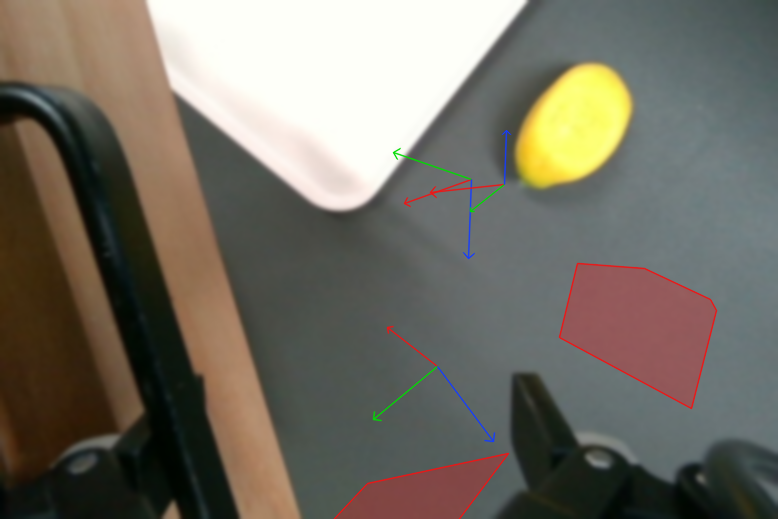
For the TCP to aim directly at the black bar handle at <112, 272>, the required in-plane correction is 4.6 centimeters left and 4.6 centimeters up.
